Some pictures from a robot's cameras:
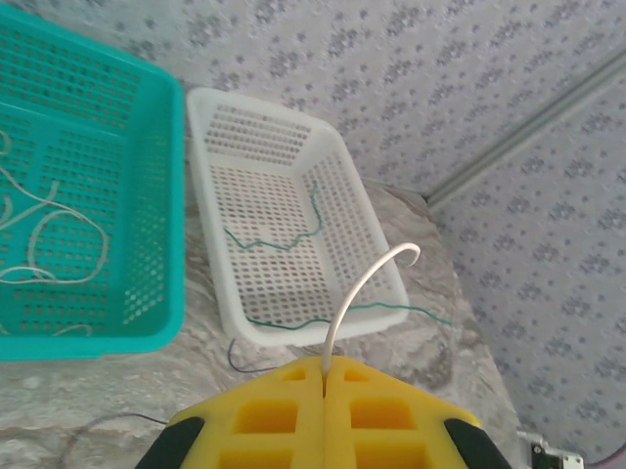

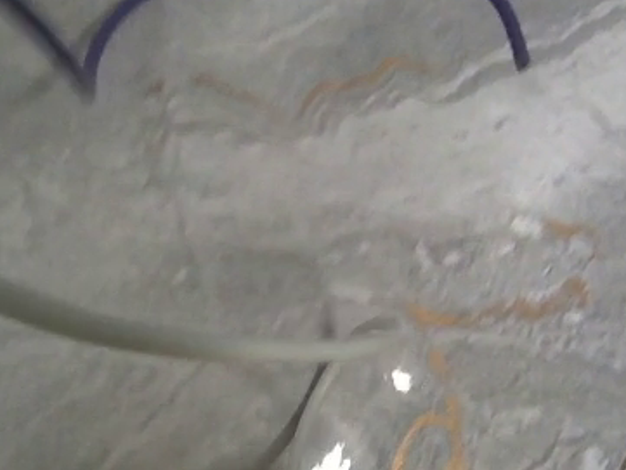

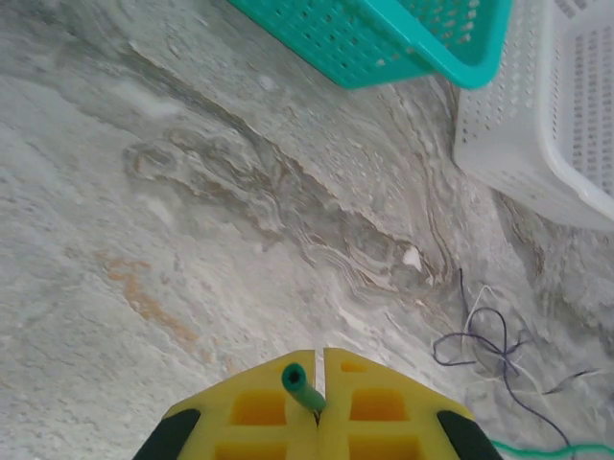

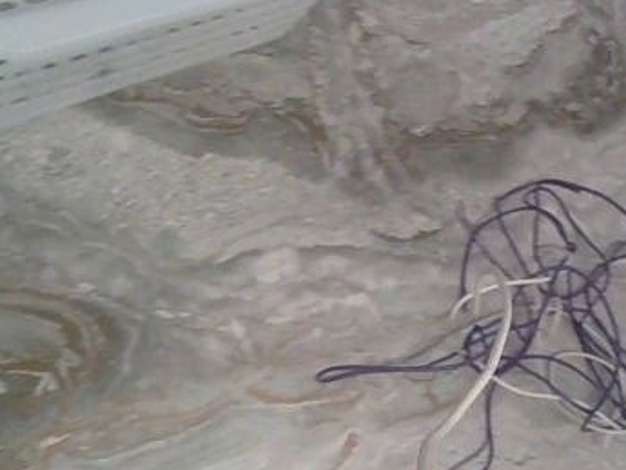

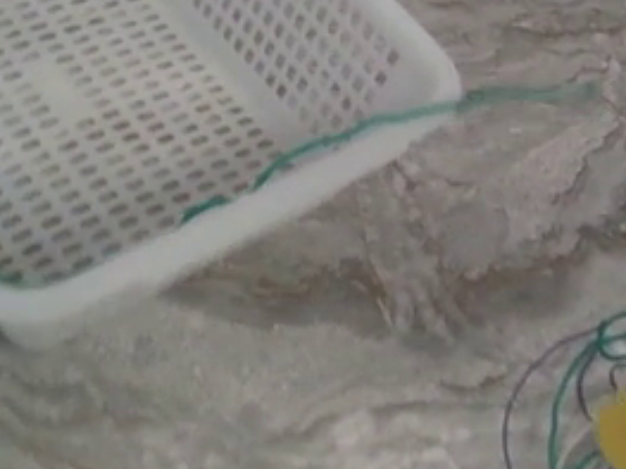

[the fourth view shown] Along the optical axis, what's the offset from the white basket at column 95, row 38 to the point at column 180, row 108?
121mm
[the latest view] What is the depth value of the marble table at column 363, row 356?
479mm
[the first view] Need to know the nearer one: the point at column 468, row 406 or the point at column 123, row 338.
the point at column 123, row 338
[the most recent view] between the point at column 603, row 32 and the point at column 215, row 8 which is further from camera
the point at column 603, row 32
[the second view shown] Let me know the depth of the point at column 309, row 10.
109mm
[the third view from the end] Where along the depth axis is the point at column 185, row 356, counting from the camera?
212mm
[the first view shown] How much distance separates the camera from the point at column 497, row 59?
630mm
